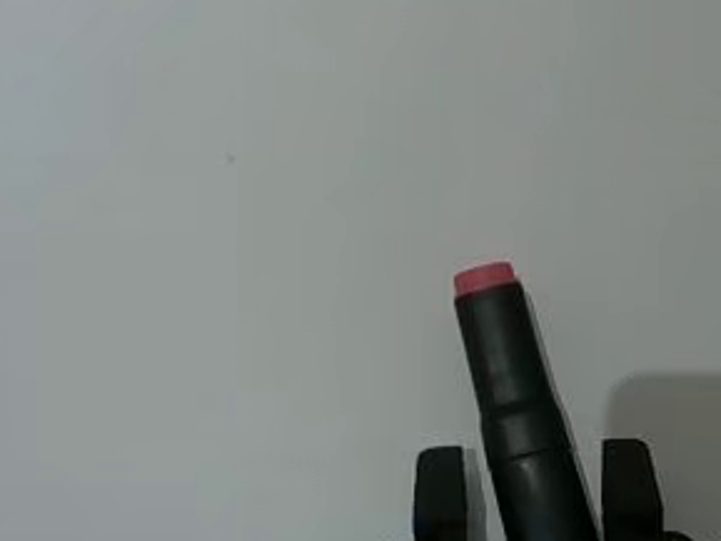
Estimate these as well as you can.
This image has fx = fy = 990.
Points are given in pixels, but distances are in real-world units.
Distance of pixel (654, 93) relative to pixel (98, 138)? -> It comes to 0.120 metres.
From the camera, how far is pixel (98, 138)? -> 0.219 metres, roughly.
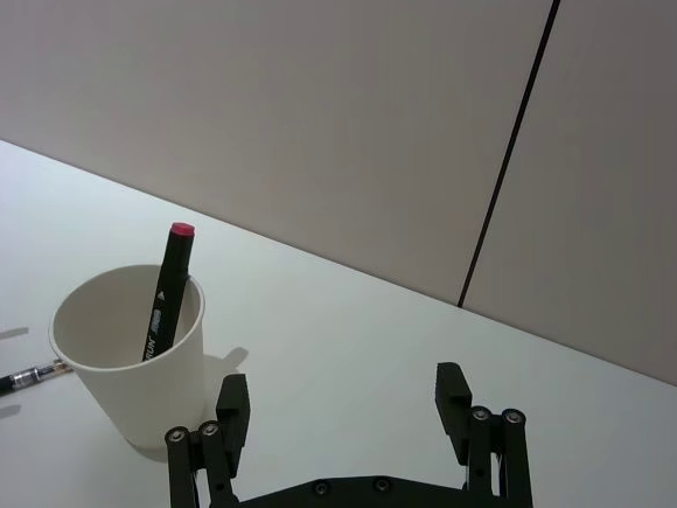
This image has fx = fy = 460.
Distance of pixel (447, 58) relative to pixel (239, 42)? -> It comes to 0.183 metres.
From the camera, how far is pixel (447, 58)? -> 0.322 metres, roughly.
